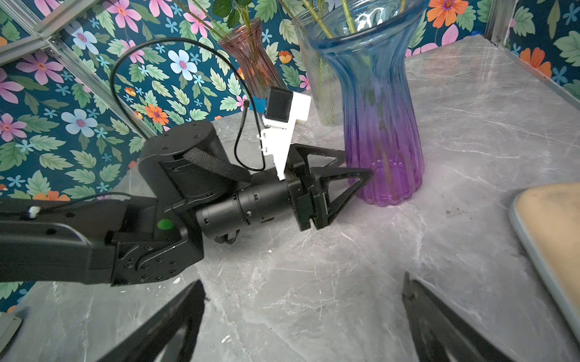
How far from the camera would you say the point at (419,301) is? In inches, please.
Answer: 3.2 inches
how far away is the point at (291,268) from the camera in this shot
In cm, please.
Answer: 28.7 centimetres
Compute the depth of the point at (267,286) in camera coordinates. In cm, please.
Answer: 28.3 centimetres
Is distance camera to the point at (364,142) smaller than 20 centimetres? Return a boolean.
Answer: false
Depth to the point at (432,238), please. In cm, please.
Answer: 24.7 centimetres
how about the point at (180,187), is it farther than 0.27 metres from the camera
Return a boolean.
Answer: false
